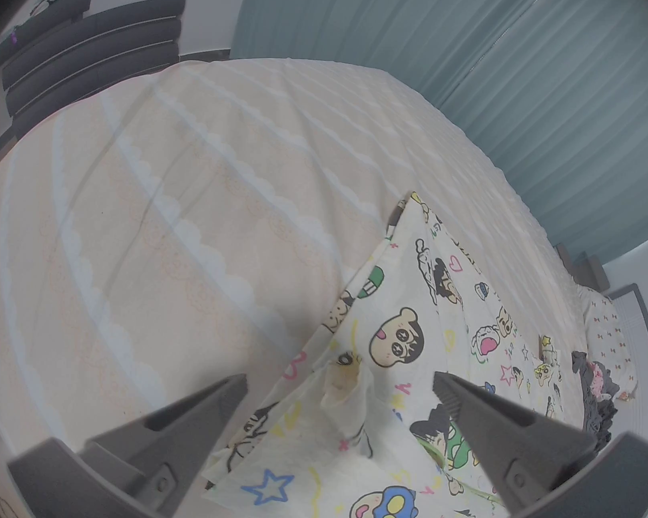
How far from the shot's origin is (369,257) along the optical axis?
0.567 ft

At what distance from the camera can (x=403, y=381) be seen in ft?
0.391

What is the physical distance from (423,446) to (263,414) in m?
0.103

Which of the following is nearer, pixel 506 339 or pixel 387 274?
pixel 387 274

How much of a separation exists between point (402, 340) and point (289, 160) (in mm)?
196

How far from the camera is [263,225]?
0.514 ft

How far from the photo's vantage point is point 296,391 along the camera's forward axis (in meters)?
0.100

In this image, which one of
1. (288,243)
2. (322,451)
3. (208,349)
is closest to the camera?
(322,451)

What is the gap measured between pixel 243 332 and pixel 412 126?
54.3cm

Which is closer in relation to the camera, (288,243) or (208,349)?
(208,349)

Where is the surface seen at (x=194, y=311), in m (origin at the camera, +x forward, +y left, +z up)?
(0.111, 0.078, -0.030)

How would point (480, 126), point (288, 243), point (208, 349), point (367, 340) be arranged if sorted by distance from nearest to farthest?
1. point (208, 349)
2. point (367, 340)
3. point (288, 243)
4. point (480, 126)

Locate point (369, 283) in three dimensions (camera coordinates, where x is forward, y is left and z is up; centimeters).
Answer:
(15.5, -3.5, -1.9)

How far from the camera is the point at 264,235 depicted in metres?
0.153

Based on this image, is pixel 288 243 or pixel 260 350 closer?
pixel 260 350

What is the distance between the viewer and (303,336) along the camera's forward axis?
0.415ft

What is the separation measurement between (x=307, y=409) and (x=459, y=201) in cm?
38.7

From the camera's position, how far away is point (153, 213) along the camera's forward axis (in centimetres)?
12.8

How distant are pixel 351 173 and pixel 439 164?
261mm

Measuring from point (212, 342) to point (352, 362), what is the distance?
0.084m

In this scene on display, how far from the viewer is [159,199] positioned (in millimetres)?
135

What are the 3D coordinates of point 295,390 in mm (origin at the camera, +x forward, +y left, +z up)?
(101, 17, -72)

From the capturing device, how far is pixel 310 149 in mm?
220
